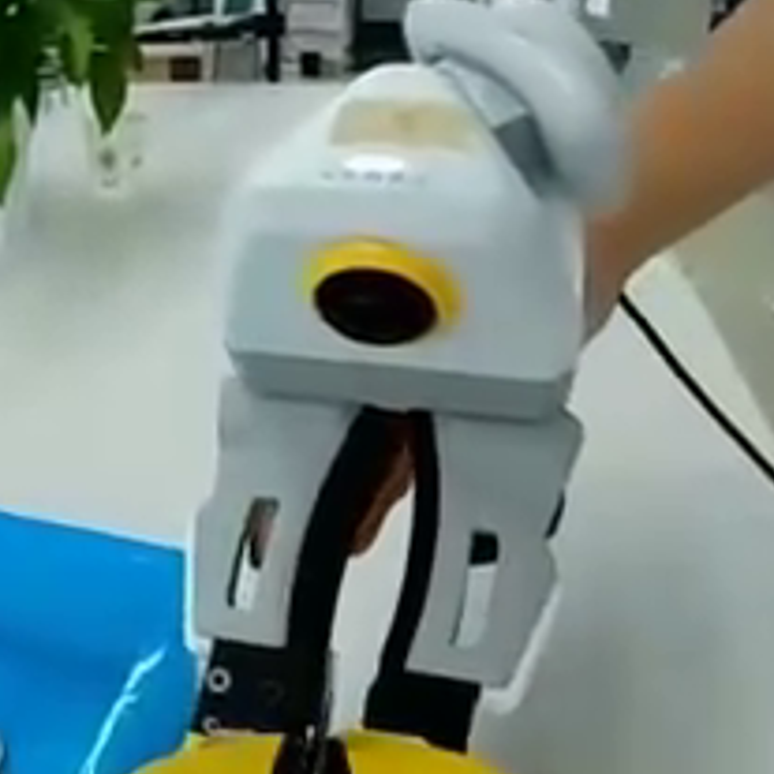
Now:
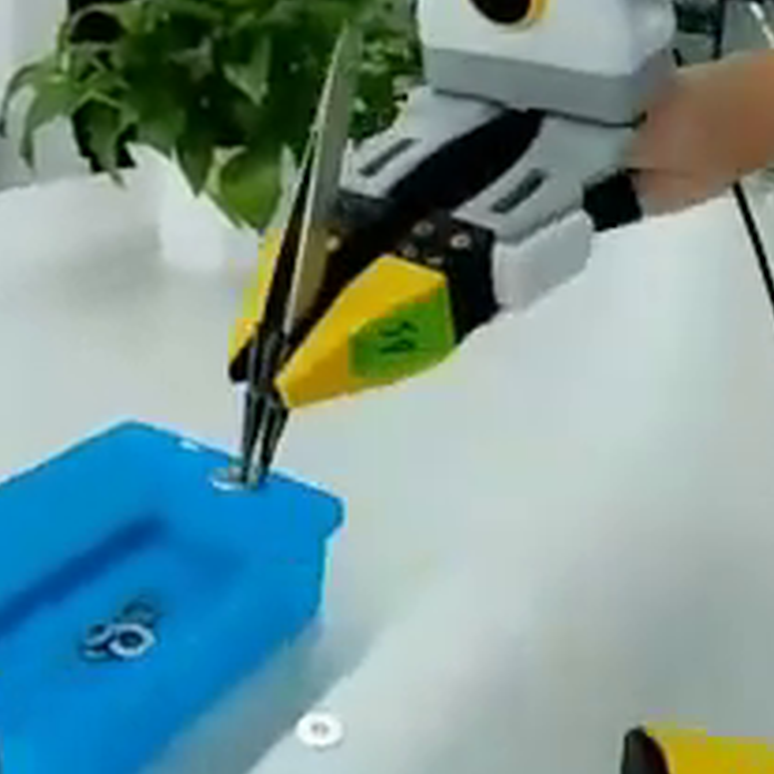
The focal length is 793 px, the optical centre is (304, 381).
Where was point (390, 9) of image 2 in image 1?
out of view
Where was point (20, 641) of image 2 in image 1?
out of view
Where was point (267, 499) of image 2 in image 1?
[89, 563]
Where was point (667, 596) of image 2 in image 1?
[596, 566]
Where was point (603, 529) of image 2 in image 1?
hidden
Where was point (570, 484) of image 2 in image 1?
hidden
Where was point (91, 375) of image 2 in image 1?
out of view
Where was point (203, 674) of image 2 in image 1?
out of view
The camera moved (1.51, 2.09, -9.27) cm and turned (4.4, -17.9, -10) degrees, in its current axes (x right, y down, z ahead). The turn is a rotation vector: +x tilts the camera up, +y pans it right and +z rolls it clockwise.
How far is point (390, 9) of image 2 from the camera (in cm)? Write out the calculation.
In image 1: out of view, so can't triangulate
Depth: about 68.1 cm
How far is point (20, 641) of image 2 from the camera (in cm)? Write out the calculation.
In image 1: out of view, so can't triangulate
Depth: about 29.1 cm
